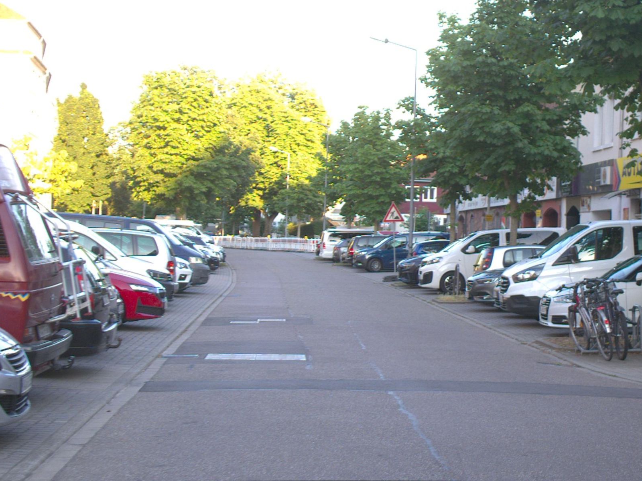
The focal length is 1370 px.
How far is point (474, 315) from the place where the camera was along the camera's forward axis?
3022 cm

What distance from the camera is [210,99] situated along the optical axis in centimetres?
6710

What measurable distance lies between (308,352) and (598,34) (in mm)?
6836

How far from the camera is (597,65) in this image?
71.0 ft

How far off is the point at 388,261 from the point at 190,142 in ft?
37.4

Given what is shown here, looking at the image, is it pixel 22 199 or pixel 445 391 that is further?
pixel 445 391

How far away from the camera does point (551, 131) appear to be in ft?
118

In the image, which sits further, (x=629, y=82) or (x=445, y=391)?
(x=629, y=82)

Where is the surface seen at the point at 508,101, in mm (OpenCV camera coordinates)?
(4741, -3507, 34742)

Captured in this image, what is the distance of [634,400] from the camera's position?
46.5 feet

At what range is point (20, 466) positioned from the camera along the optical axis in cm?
921

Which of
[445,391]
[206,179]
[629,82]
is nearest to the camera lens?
[445,391]

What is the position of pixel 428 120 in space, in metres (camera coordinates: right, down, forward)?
(3.64, -4.04, 46.58)

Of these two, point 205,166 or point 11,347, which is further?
point 205,166

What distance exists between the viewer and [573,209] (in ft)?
172

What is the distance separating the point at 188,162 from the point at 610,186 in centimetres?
2649

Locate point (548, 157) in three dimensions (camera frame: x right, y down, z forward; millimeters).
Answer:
(5630, -2036, 33903)

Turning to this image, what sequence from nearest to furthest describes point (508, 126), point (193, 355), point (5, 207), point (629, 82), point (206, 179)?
point (5, 207), point (193, 355), point (629, 82), point (508, 126), point (206, 179)

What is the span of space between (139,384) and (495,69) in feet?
69.8

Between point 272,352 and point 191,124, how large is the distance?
50414mm

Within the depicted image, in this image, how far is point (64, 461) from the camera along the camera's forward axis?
9.70 meters

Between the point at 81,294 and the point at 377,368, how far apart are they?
18.8 ft

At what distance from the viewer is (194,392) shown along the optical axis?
14.0m
